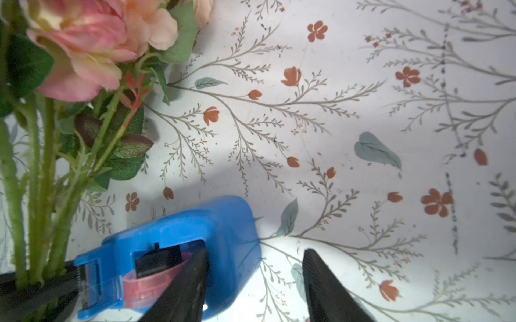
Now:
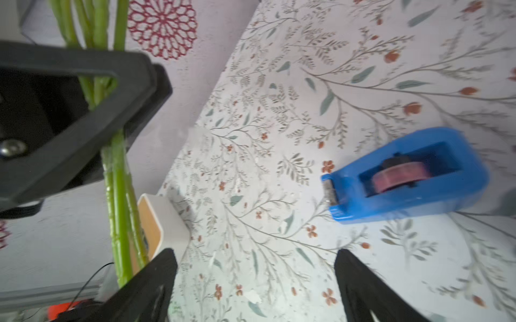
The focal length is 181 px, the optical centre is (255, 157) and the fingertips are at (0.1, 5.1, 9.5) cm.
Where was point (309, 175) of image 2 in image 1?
[110, 218]
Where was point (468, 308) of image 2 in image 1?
out of view
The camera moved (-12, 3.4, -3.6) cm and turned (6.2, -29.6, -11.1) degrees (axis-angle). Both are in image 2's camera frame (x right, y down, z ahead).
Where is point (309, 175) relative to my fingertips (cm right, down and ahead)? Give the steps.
Match in image 1: (110, 218)
Lens distortion: small
Without the rotation = (110, 218) rotated by (-6.2, 29.6, 11.1) degrees = (215, 209)
Disparity in x = 215 - 309 = -94 px
Pixels from centre = 215 - 255 = -40 px
Depth = (focal length · move right - pixels from centre · move ahead) / disparity = (181 · (-12) - (-40) · (-3.6)) / (-94) = (-2172 - 144) / (-94) = -2316 / (-94) = 24.6 cm
Right of the camera ≈ 7.3 cm
Down from the camera ≈ 2.2 cm
From the fingertips = (right, down, depth) - fingertips = (7.3, 2.2, 24.6) - (0.1, 5.1, 9.5) = (7.2, -2.9, 15.1) cm
Would the fingertips close on that exact spot? no
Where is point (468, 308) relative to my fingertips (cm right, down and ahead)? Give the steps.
Match in image 1: out of view, so can't triangulate
Estimated depth ≈ 13.6 cm
Right of the camera ≈ 16.0 cm
Down from the camera ≈ 10.7 cm
From the fingertips = (right, down, depth) - fingertips = (16.0, 10.7, 13.6) - (0.1, 5.1, 9.5) = (15.9, 5.6, 4.1) cm
Would the fingertips close on that exact spot? no
